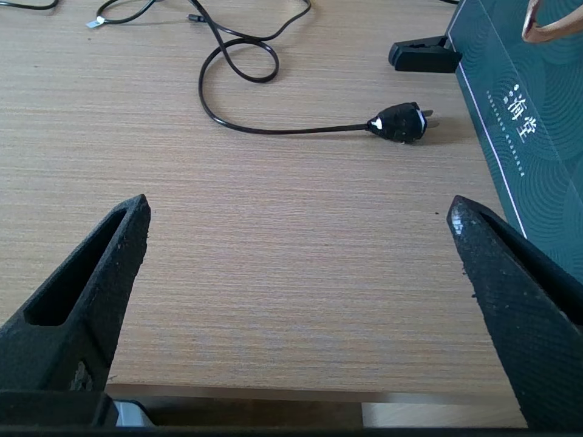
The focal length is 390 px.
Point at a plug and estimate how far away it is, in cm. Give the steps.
Position in the image: (398, 125)
Edges: (393, 106), (410, 142)
Size in pixels = sqrt((410 - 393)**2 + (142 - 106)**2) = 40 px
Actual size ~ 3.6 cm
Depth = focal length * actual size / size in pixels = 390 * 3.6 / 40 = 35.1 cm
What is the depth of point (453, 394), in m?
0.25
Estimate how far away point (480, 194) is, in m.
0.34
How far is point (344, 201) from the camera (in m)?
0.32
